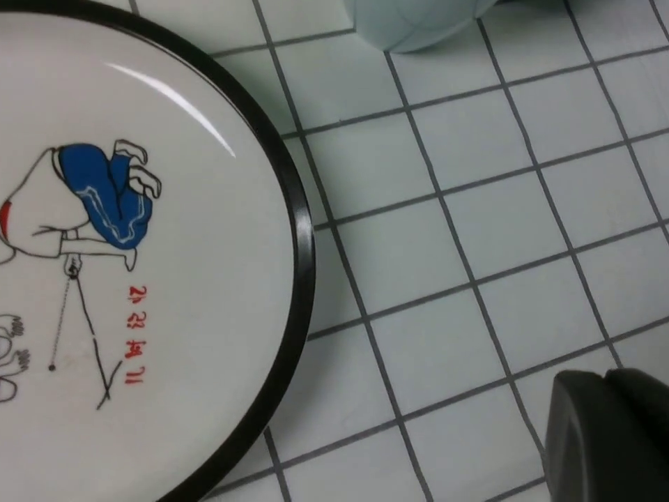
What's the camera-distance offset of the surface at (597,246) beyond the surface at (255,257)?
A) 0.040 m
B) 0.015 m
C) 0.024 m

A

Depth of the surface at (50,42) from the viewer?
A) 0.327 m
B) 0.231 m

B

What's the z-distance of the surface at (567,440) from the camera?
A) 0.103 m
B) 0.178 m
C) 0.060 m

A

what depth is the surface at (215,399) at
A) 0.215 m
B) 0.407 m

A

